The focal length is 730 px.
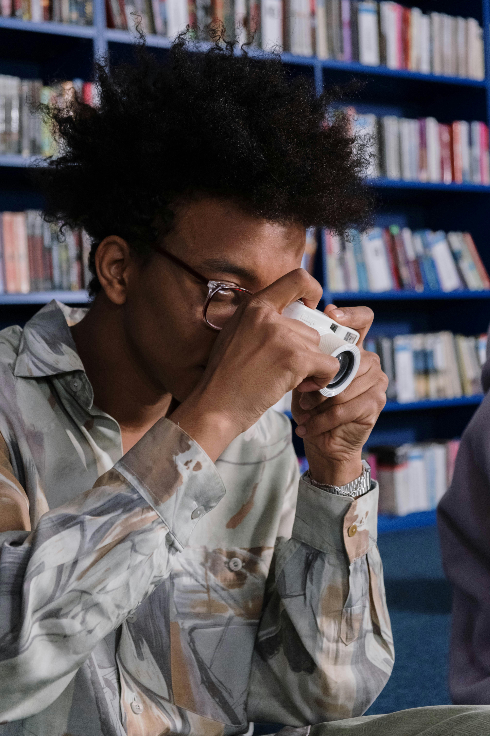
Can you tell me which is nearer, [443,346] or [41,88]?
[41,88]

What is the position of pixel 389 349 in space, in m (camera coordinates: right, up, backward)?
(0.67, 0.09, -3.36)

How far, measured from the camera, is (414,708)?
82cm

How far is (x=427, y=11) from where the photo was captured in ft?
12.0

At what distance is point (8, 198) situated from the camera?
2824 millimetres

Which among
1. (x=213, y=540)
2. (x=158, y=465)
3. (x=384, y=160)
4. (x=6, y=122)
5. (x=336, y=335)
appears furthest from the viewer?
(x=384, y=160)

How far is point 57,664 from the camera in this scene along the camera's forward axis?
26.3 inches

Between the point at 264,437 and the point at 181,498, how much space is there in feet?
1.42

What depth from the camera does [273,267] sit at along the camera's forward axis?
3.18 feet

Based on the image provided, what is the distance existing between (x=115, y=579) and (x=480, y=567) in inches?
24.5

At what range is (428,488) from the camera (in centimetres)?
344

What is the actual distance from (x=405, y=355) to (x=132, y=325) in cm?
251

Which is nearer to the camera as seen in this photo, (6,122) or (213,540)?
(213,540)

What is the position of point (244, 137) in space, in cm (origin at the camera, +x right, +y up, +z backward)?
(0, 31, -97)

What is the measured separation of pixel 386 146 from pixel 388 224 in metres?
0.51

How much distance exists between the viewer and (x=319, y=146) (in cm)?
103

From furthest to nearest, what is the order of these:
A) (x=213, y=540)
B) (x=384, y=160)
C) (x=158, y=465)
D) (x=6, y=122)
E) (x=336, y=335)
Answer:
(x=384, y=160)
(x=6, y=122)
(x=213, y=540)
(x=336, y=335)
(x=158, y=465)

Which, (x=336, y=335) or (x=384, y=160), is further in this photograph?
(x=384, y=160)

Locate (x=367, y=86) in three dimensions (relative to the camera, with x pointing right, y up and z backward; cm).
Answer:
(57, 130, -336)

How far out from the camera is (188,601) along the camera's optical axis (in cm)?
101

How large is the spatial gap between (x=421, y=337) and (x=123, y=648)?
2.75 meters

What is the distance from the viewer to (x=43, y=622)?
0.67 meters

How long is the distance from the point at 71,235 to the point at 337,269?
47.1 inches
